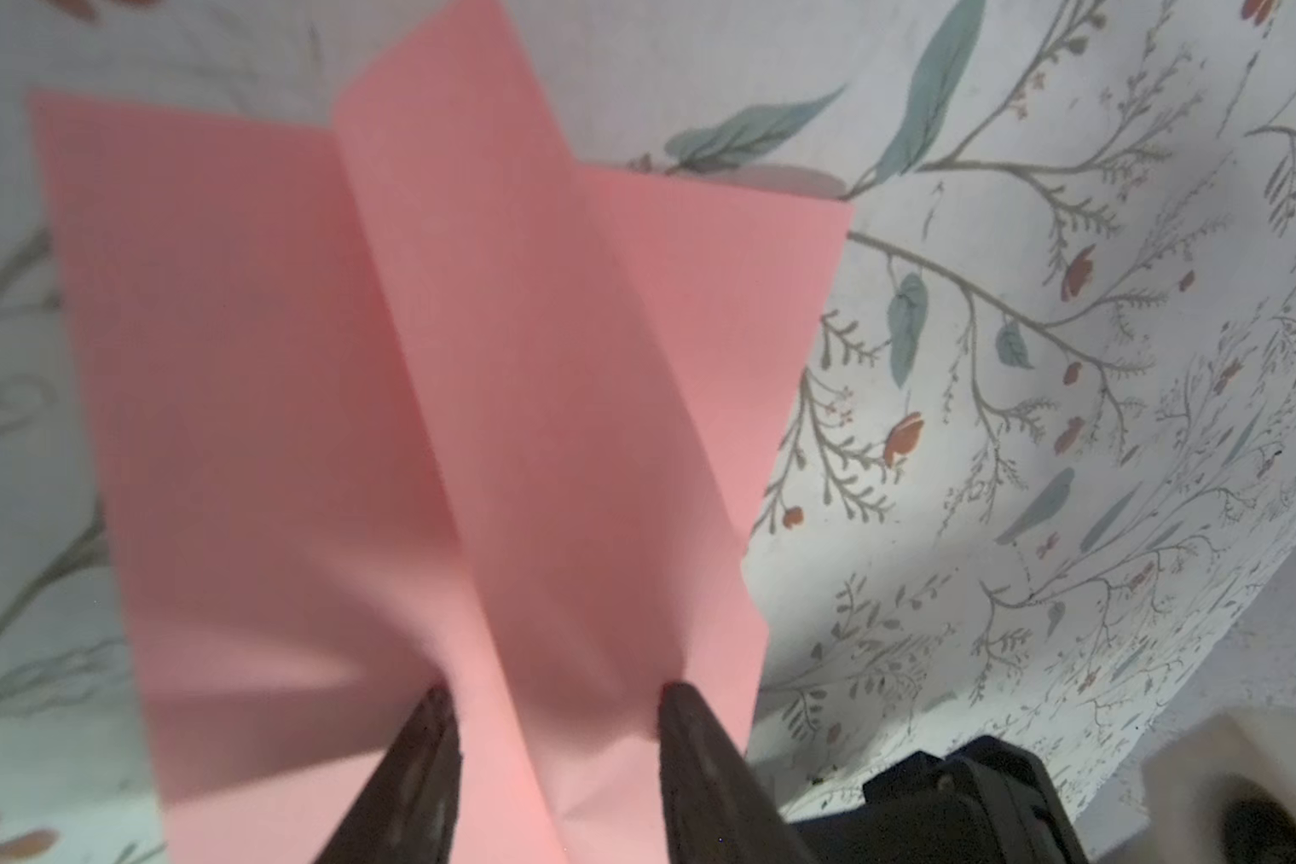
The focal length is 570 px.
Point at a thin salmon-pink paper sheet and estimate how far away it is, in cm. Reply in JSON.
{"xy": [438, 355], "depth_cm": 6.9}
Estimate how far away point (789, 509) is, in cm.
11.6
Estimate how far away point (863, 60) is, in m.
0.079
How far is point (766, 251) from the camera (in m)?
0.085
